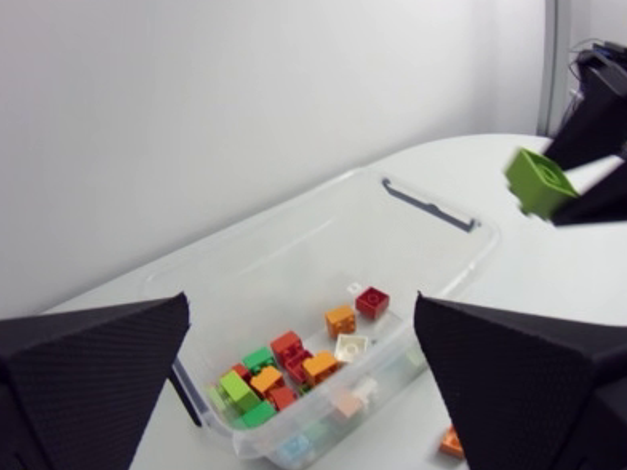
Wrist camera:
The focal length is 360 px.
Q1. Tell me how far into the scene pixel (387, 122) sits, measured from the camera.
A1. 0.787 metres.

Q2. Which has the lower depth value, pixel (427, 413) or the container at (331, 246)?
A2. Pixel (427, 413).

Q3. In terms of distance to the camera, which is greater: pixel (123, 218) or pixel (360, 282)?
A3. Pixel (123, 218).

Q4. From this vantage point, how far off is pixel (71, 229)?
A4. 0.500 metres.

